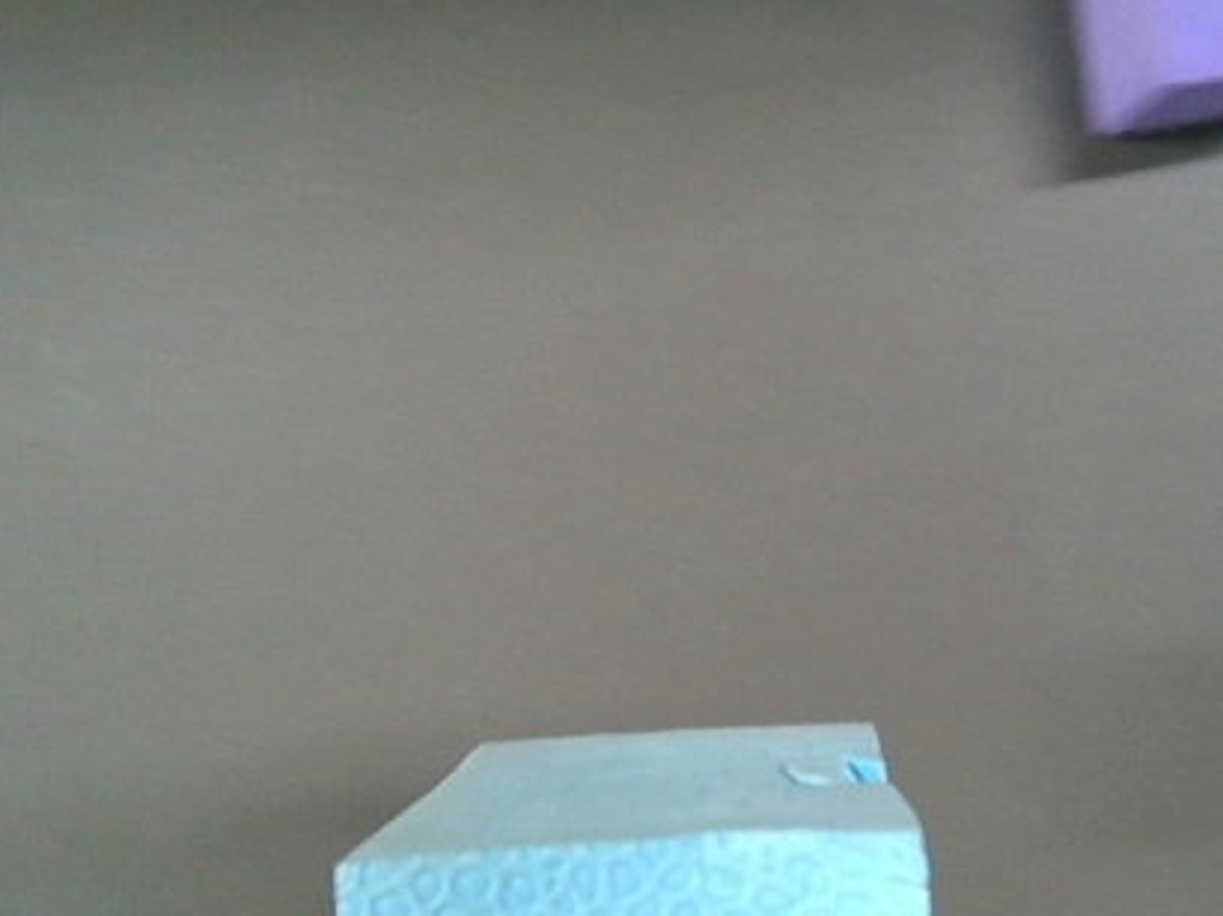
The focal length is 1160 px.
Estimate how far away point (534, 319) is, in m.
0.380
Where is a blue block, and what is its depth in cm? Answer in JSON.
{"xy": [632, 911], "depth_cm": 11.3}
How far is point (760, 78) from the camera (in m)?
0.369
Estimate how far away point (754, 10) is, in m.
0.367
